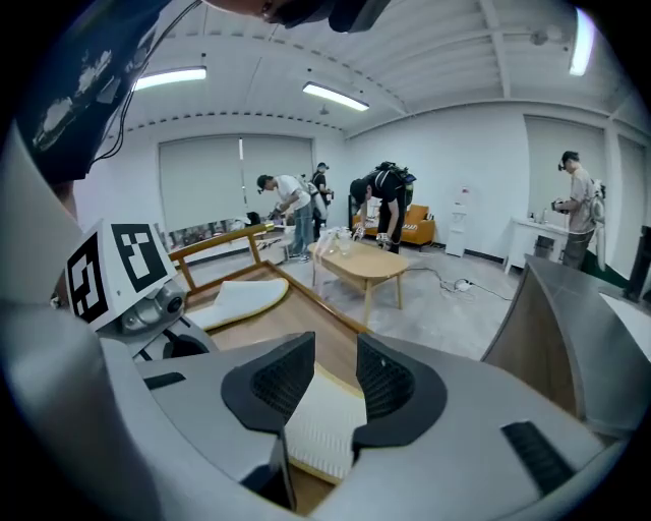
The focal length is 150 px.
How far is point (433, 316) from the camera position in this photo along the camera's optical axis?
3.545 feet

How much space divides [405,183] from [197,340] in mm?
1881

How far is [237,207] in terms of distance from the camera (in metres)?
2.935

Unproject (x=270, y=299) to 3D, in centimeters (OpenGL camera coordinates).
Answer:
(-13.4, -8.2, -30.7)

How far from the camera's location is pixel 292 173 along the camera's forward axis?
337.1cm

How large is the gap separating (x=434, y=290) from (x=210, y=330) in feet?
5.734

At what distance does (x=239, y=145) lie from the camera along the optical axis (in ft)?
8.316

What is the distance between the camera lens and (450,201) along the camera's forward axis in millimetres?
2272

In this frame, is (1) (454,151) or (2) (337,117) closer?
(1) (454,151)

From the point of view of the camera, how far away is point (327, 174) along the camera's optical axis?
12.121 ft

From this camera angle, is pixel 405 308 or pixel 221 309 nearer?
pixel 221 309

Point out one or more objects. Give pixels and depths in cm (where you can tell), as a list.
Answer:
- dark cabinet (570, 327)
- round wooden coffee table (371, 268): 96.3 cm

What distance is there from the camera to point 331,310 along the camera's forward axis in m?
0.260

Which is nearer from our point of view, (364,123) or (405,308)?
(405,308)

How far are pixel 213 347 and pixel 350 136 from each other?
4.780 metres

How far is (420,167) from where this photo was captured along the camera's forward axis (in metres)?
2.494

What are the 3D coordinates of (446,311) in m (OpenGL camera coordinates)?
(0.954, -0.433, -1.103)

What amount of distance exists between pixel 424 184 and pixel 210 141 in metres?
4.428
